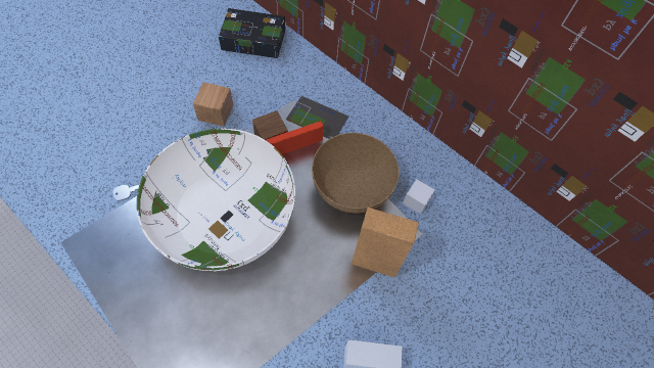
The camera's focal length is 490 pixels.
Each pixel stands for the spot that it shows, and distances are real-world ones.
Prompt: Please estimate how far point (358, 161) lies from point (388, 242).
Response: 7.8 inches.

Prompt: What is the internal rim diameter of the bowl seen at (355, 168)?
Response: 4.7 inches.

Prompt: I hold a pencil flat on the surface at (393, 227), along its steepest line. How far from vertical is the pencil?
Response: 90°.

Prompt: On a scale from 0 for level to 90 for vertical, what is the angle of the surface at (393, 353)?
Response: 0°.

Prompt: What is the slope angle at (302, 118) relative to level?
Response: 0°.

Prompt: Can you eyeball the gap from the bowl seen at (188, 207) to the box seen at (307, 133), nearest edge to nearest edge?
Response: 0.4 inches.

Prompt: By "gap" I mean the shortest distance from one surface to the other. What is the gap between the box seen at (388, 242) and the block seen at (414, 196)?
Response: 3.1 inches.

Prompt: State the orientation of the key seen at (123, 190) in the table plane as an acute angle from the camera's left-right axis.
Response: 23°.

